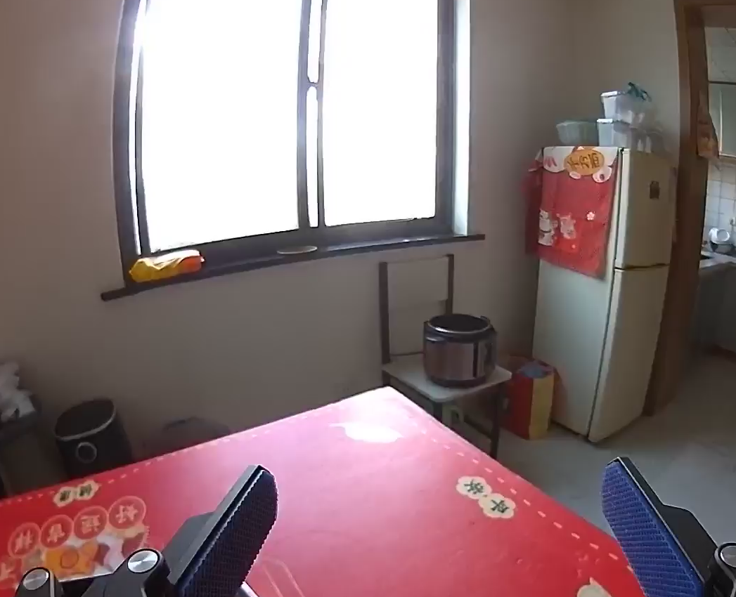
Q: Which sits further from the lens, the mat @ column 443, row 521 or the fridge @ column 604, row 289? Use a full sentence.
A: In this photo, of the fridge @ column 604, row 289 and the mat @ column 443, row 521, the more distant one is the fridge.
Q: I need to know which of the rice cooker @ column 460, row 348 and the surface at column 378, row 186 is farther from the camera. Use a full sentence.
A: Of the rice cooker @ column 460, row 348 and the surface at column 378, row 186, the more distant from the viewpoint is the surface at column 378, row 186.
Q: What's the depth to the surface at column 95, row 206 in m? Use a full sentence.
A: From where the picture was taken, the surface at column 95, row 206 is about 1.2 m away.
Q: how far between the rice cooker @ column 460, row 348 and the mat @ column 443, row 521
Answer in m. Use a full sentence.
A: The real-world distance between the rice cooker @ column 460, row 348 and the mat @ column 443, row 521 is approximately 1.0 m.
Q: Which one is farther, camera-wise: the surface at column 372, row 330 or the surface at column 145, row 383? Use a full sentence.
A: Between the surface at column 372, row 330 and the surface at column 145, row 383, the more distant from the lens is the surface at column 372, row 330.
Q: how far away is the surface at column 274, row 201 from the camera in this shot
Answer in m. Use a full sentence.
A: The distance between the lens and the surface at column 274, row 201 is 1.6 m.
